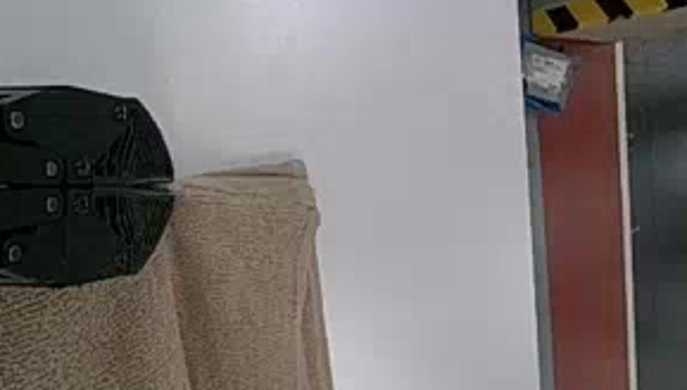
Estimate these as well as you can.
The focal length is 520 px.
1. Would pixel (x=562, y=265) be farther from the viewpoint than pixel (x=614, y=141)? (yes/no)
No.
2. depth of pixel (x=284, y=24)
Answer in meters.
Its depth is about 0.265 m.
3. How do pixel (x=507, y=58) and pixel (x=429, y=101) compare, which is closer to the camera?
That would be pixel (x=429, y=101).
4. How far does the camera sit from pixel (x=638, y=34) (meters)?
About 2.208 m.
5. what depth is pixel (x=200, y=329) at
Answer in meters.
Depth: 0.231 m.
6. If you stretched a string from pixel (x=429, y=101) straight to pixel (x=284, y=24), how long would it be (meters)?
Roughly 0.121 m in a straight line.
